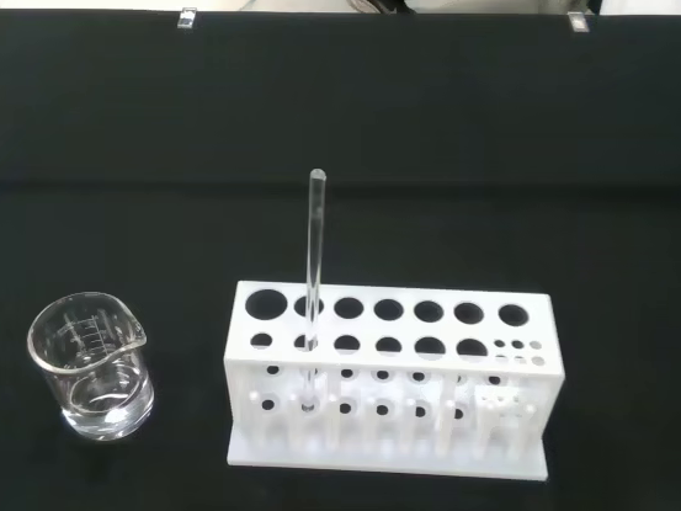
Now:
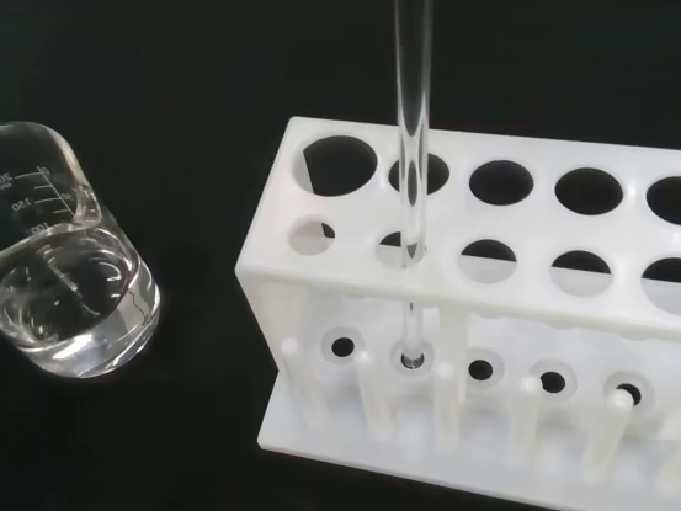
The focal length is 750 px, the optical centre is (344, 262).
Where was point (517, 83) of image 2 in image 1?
[348, 248]
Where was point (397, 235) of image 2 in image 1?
[303, 336]
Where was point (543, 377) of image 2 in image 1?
[377, 408]
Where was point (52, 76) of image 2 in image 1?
[47, 255]
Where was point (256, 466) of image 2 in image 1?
[226, 473]
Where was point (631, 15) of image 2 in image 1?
[406, 207]
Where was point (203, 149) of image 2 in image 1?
[162, 297]
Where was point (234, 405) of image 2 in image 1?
[209, 444]
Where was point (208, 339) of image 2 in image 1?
[186, 409]
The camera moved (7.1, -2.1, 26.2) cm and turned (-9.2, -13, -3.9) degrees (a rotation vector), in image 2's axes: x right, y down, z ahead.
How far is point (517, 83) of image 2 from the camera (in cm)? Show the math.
Same point in image 1: (348, 248)
Lens distortion: small
With the camera's turn undone = (348, 248) rotated by (9.2, 13, 3.9) degrees = (528, 130)
Shift in y = 130 - 83 = 47 px
Pixels from centre = 130 - 262 = -132 px
Depth = (focal length · move down - pixels from centre · move ahead) / shift = (750 · (-2.1) - (-132) · 26.2) / 47 = (-1575 - (-3458.4)) / 47 = 1883.4 / 47 = 40.1 cm
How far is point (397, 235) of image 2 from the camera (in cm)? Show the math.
Same point in image 1: (303, 336)
Lens distortion: small
With the camera's turn undone = (303, 336) rotated by (9.2, 13, 3.9) degrees = (474, 218)
Shift in x = 474 - 397 = 77 px
Pixels from centre = 474 - 344 = 130 px
Depth = (focal length · move right - pixels from centre · move ahead) / shift = (750 · 7.1 - 130 · 26.2) / 77 = (5325 - 3406) / 77 = 1919 / 77 = 24.9 cm
